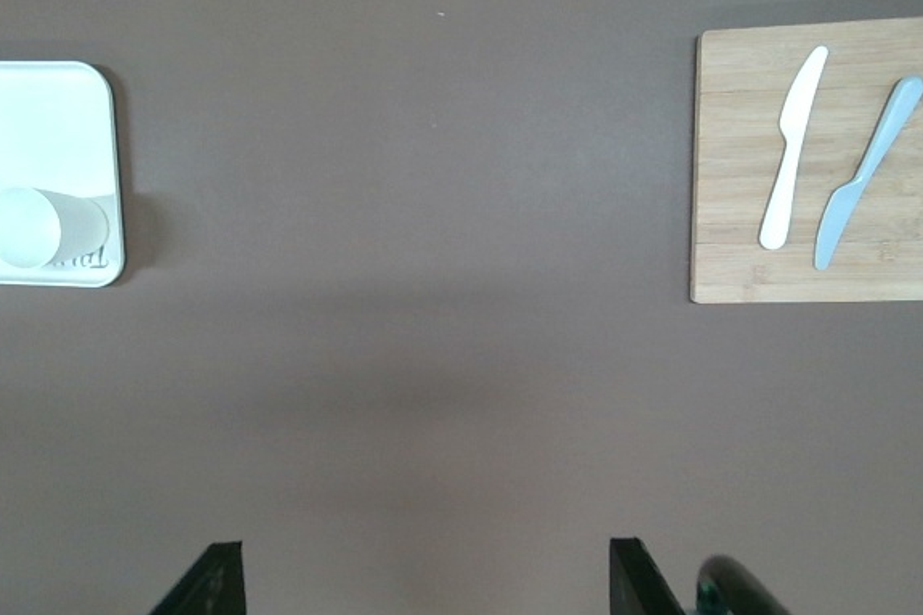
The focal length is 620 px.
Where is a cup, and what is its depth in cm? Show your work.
Pixel: (34, 228)
Opposite edges: (44, 191), (44, 265)
Size in pixels = 265 − 191 = 74 px
Real size ≈ 6.7 cm
Distance from the camera = focal length × real size ÷ size in pixels = 620 × 6.7 ÷ 74 = 56.1 cm
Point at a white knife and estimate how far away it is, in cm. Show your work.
Pixel: (796, 108)
Opposite edges: (767, 248), (810, 54)
Size in pixels = √((810 − 767)² + (248 − 54)²) = 199 px
Real size ≈ 17.0 cm
Distance from the camera = focal length × real size ÷ size in pixels = 620 × 17.0 ÷ 199 = 53.0 cm
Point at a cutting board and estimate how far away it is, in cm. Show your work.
Pixel: (907, 248)
Opposite edges: (834, 23), (834, 301)
Size in pixels = 301 − 23 = 278 px
Real size ≈ 24.1 cm
Distance from the camera = focal length × real size ÷ size in pixels = 620 × 24.1 ÷ 278 = 53.7 cm
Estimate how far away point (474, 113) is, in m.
0.578
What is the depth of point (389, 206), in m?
0.602
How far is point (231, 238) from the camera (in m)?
0.623
